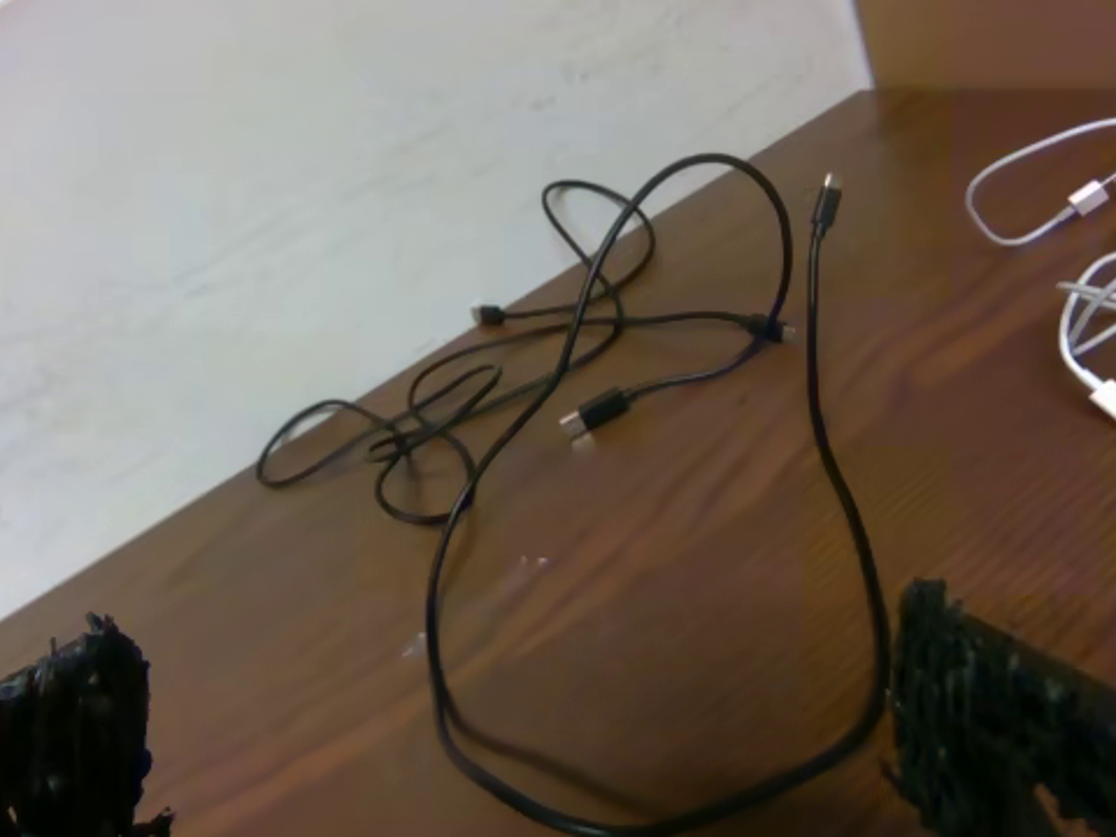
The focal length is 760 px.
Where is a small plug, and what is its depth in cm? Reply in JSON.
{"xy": [605, 408], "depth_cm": 43.7}
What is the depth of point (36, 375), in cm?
55.0
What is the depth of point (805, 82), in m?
0.648
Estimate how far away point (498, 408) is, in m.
0.510
